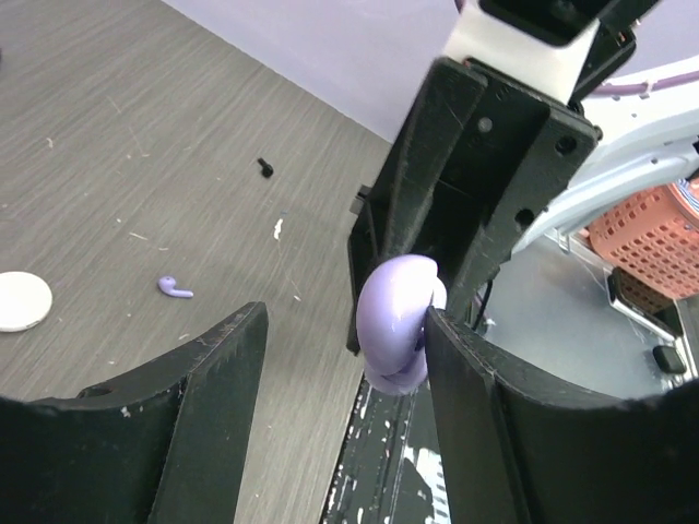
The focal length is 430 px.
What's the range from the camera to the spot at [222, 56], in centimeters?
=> roughly 63.1cm
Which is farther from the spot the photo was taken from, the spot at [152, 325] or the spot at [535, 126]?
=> the spot at [152, 325]
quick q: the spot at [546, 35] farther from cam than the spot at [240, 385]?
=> yes
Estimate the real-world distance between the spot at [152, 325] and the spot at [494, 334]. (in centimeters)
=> roughly 41.9cm
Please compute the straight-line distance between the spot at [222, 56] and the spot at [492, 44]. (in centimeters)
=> roughly 56.2cm
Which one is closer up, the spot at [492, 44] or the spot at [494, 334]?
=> the spot at [492, 44]
